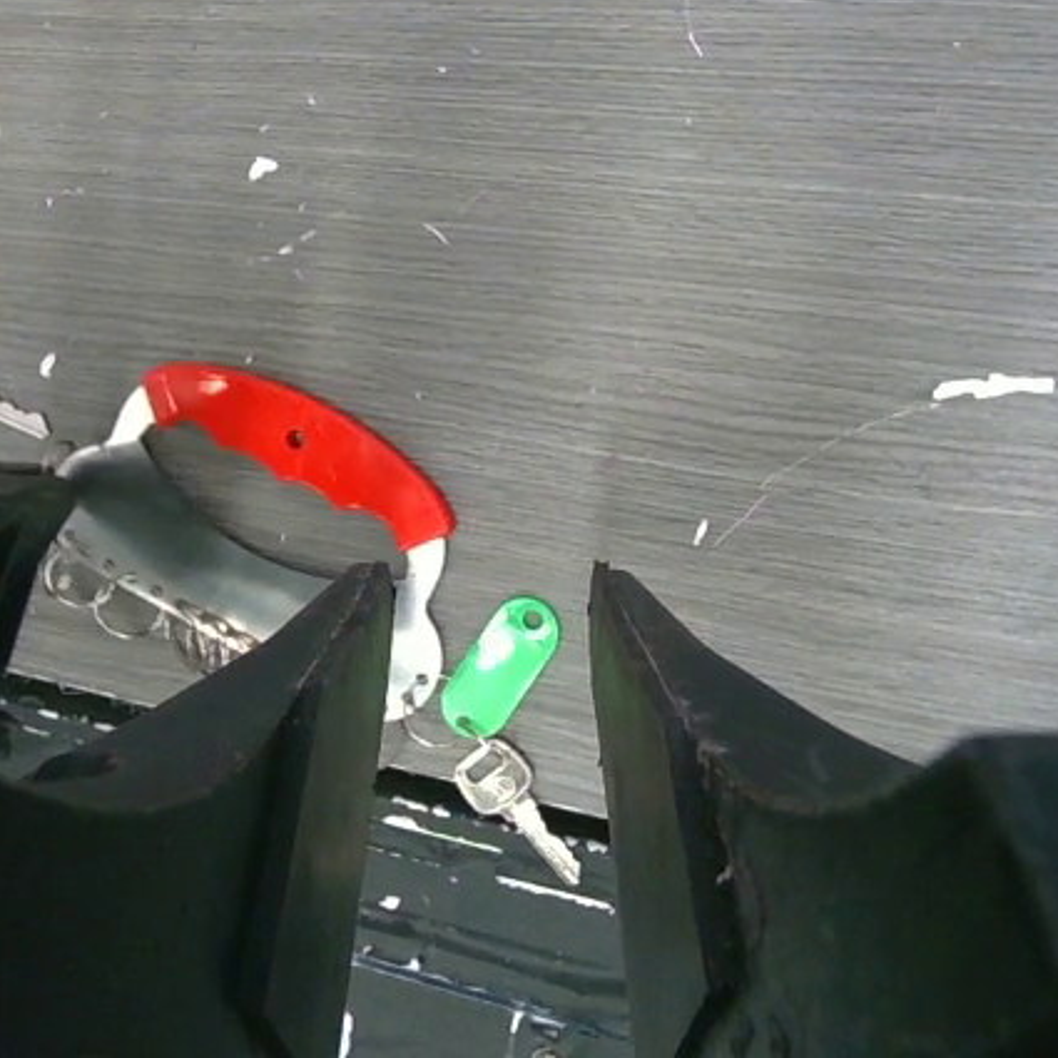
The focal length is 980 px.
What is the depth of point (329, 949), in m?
0.099
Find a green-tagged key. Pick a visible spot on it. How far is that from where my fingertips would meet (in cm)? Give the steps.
Where the fingertips would meet: pixel (487, 589), depth ≈ 14.9 cm
Green-tagged key: pixel (519, 641), depth ≈ 30.8 cm
Forward = object depth - fingertip depth = 30.8 - 14.9 = 15.9 cm
Right of the fingertips ≈ 0.8 cm
Down from the fingertips ≈ 3.5 cm
Total distance = sqrt(forward^2 + right^2 + down^2) = sqrt(15.9^2 + 0.8^2 + 3.5^2) = 16.3 cm
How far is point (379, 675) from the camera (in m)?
0.138
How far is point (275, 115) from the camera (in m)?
0.319
